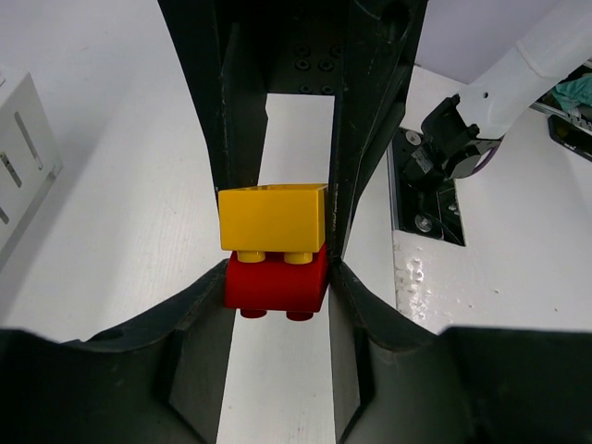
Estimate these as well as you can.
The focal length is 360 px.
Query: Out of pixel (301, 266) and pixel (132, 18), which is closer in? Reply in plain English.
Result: The closer one is pixel (301, 266).
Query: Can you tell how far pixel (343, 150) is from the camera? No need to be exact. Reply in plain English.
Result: 11 cm, roughly.
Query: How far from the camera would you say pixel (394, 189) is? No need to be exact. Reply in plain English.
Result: Depth: 54 cm.
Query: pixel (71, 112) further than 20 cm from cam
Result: Yes.
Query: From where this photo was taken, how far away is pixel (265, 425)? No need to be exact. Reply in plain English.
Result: 35 cm.
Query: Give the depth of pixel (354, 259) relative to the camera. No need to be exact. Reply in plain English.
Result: It's about 47 cm away.
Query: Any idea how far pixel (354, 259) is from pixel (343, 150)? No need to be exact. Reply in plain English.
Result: 37 cm
